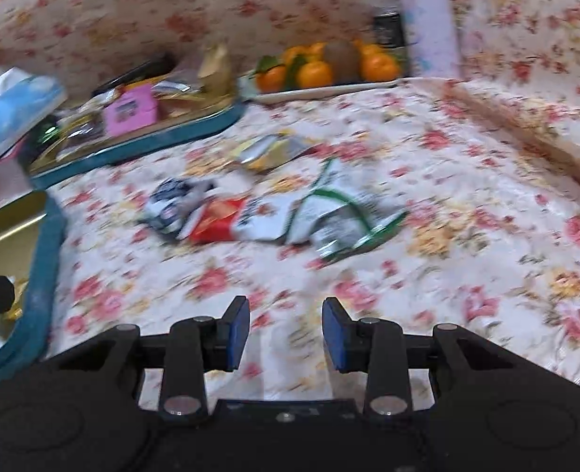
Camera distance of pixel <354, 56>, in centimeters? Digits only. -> 37.7
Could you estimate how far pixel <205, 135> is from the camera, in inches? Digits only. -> 14.7
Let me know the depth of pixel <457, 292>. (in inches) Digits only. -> 7.3
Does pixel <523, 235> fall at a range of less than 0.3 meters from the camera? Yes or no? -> yes
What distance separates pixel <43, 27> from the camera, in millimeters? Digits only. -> 349
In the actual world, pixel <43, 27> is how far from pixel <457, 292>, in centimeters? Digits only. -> 58.6
